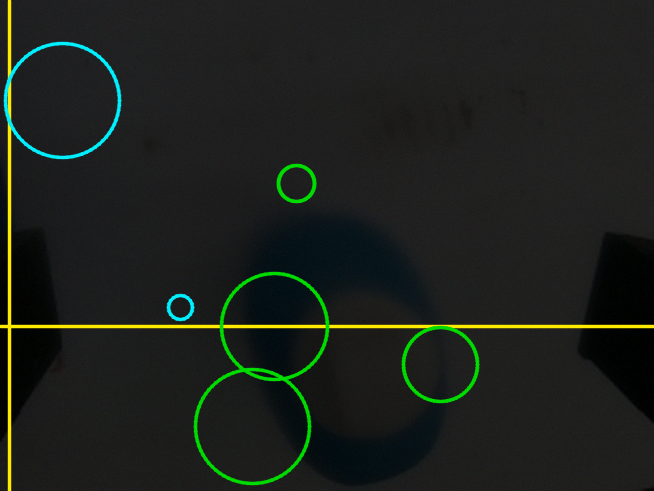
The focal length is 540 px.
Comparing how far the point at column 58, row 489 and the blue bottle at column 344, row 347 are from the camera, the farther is the point at column 58, row 489.
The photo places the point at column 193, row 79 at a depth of 292 mm.
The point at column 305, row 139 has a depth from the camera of 303 mm.
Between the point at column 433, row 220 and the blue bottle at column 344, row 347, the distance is 213 mm.
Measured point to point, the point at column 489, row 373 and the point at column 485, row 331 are 25 mm apart.
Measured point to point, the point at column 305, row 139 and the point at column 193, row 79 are 71 mm apart.
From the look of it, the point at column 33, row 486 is 291 mm from the camera.
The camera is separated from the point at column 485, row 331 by 324 mm.
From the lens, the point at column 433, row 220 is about 316 mm away.
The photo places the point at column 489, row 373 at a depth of 325 mm.
